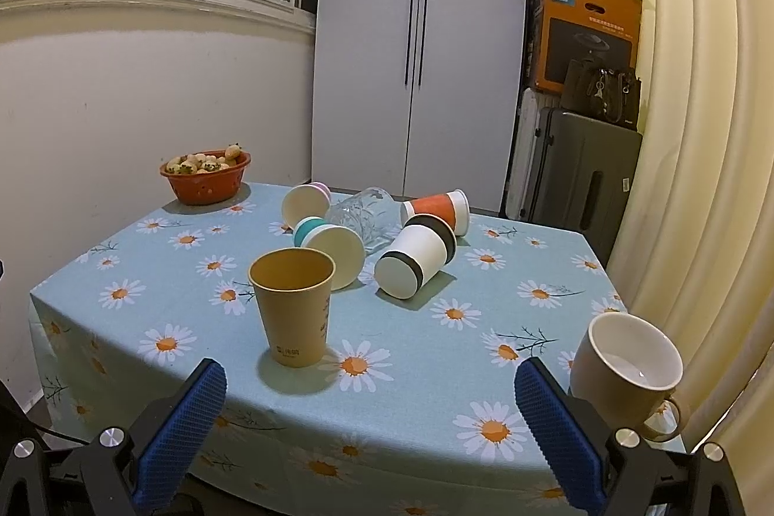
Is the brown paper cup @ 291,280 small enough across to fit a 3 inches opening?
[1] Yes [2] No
1
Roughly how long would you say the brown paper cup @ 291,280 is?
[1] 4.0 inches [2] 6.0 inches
1
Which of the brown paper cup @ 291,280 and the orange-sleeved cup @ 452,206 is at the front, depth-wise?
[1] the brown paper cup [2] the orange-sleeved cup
1
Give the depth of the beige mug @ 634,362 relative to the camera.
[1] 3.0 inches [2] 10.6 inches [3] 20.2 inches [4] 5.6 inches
2
